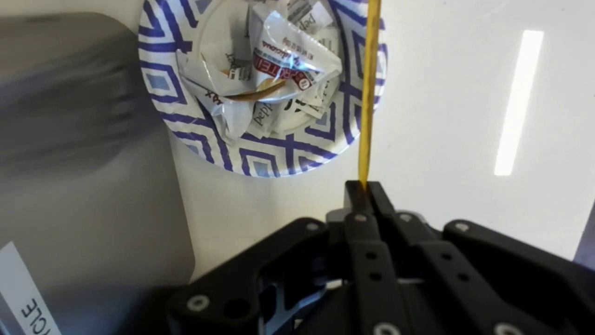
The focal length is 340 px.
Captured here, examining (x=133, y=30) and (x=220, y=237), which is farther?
(x=220, y=237)

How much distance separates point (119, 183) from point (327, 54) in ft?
0.499

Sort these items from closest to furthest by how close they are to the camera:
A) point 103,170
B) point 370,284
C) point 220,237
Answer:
point 370,284 < point 103,170 < point 220,237

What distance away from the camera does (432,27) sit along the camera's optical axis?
22.5 centimetres

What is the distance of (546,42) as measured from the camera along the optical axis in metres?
0.226

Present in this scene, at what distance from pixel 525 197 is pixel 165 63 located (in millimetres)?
290

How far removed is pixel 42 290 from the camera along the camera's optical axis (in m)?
0.140

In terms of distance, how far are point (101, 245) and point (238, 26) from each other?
15.8cm

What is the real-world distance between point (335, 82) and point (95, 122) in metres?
0.151

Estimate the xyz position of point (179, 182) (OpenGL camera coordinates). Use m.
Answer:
(-0.101, -0.011, -0.285)

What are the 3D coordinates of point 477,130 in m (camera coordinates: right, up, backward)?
(0.133, 0.029, -0.255)

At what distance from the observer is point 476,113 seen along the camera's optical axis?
249mm

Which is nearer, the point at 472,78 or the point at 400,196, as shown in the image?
the point at 472,78

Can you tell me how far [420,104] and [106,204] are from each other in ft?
0.706

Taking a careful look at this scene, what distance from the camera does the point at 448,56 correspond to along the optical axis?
0.765ft

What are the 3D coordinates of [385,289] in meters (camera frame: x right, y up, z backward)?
(0.021, -0.029, -0.082)

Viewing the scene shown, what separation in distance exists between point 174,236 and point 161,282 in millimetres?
38

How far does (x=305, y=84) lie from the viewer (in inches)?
8.65

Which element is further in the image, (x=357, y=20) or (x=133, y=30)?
(x=133, y=30)

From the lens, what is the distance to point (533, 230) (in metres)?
0.291

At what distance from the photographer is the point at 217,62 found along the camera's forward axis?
23.7 cm

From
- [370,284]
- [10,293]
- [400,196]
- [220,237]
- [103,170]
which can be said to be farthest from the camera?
[220,237]

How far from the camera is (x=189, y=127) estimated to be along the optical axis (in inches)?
8.99
